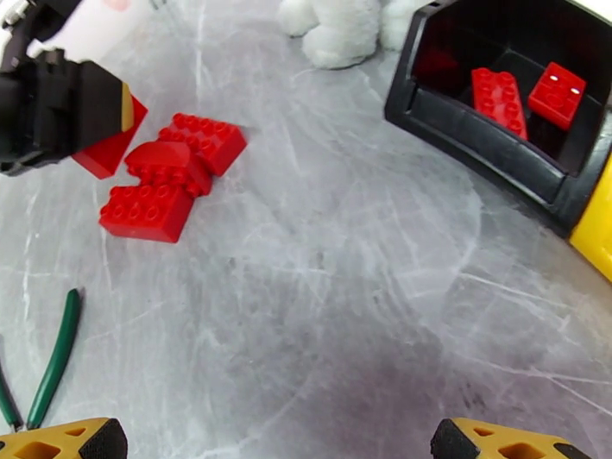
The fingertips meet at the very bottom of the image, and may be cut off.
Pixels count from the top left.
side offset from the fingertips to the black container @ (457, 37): 10.7 centimeters to the right.
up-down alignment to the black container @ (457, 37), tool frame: 13.1 centimeters up.
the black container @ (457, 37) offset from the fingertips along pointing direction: 15.0 centimeters.
